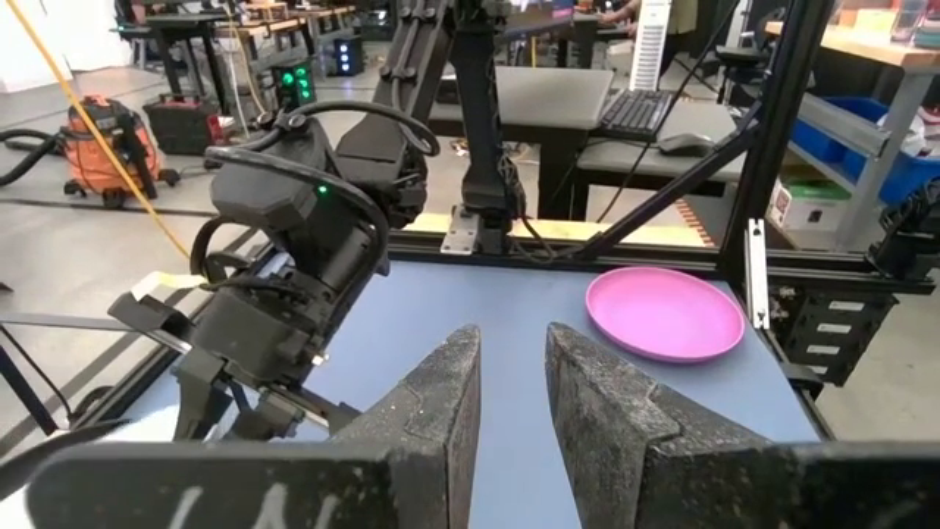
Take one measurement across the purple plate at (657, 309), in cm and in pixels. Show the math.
Actual span ≈ 19.5 cm
Edges: (586, 295), (742, 334)
Span in pixels = √((742 − 586)² + (334 − 295)²) = 161 px
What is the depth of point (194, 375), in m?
0.274
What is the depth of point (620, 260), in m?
0.750
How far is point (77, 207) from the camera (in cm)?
307.0
